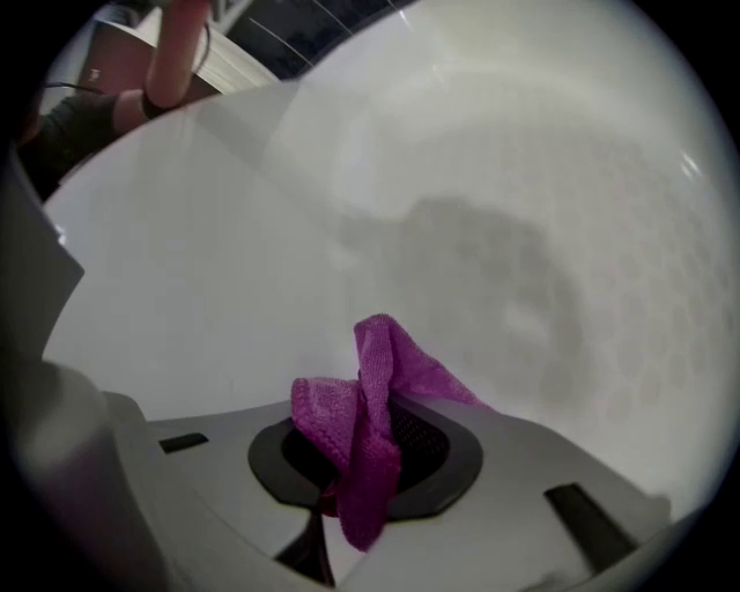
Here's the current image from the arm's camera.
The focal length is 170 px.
The cloth at (374, 389) vs the surface at (416, 448), which is nearer the lens? Answer in JSON.
Answer:
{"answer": "surface at (416, 448)"}
Determine the distance from the surface at (443, 346) to the cloth at (374, 389). [cm] Answer in JSON.
Answer:
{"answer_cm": 7.4}
In terms of distance from the camera, does the surface at (310, 419) exceed the surface at (470, 333)? Answer in JSON.
Answer:
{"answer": false}
In this photo, does the surface at (406, 313) lie less than 7cm from the point the shot was taken from? Answer in JSON.
Answer:
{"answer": false}
Give the depth of the surface at (513, 271) relative to the camera. [cm] Answer in JSON.
Answer:
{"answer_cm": 11.8}
Is the surface at (415, 385) more than 20cm from where the picture was taken? Answer in JSON.
Answer:
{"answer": false}
Could you estimate how far the surface at (443, 346) is from the camera (cm)? Answer in JSON.
Answer:
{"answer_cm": 13.5}
